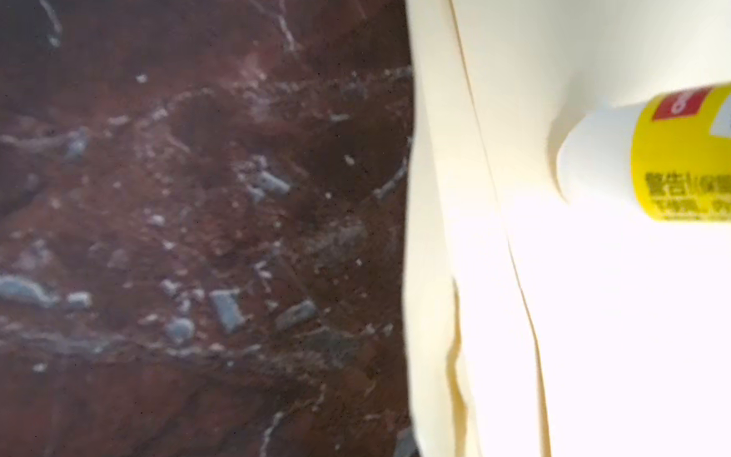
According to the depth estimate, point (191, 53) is 11 centimetres from the camera.
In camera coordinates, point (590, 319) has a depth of 13 centimetres.
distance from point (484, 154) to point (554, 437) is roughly 6 centimetres
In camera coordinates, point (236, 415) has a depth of 10 centimetres.
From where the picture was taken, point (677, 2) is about 15 centimetres away.
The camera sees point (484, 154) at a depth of 13 centimetres.
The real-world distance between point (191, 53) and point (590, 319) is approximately 10 centimetres.
